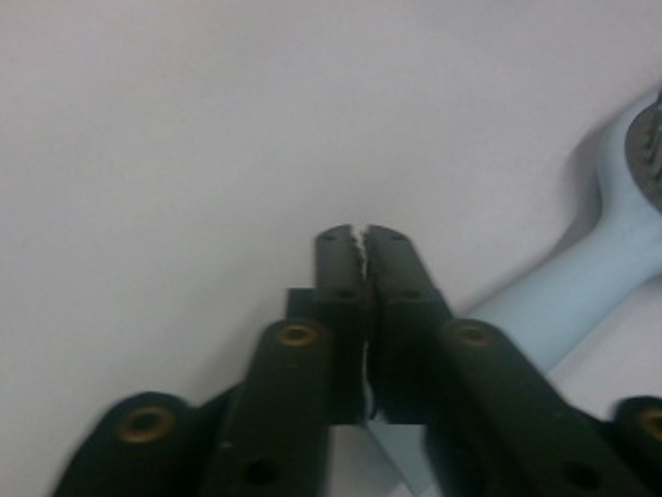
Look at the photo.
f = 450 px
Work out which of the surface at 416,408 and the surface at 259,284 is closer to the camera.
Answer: surface at 416,408
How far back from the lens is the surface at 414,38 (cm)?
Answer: 19.8
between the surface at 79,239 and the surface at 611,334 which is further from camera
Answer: surface at 79,239
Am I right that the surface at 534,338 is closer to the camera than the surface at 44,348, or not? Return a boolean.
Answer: true
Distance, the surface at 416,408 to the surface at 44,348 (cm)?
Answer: 13.7
